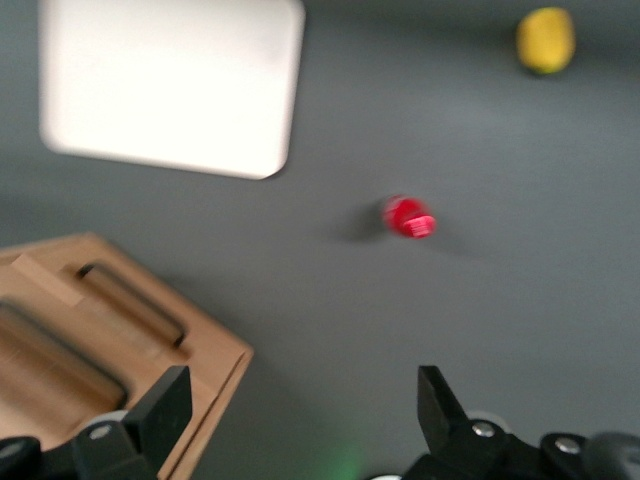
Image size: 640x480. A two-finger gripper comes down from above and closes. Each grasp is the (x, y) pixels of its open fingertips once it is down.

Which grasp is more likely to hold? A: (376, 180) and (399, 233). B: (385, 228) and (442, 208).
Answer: B

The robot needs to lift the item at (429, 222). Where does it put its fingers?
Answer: [[387, 230], [439, 209]]

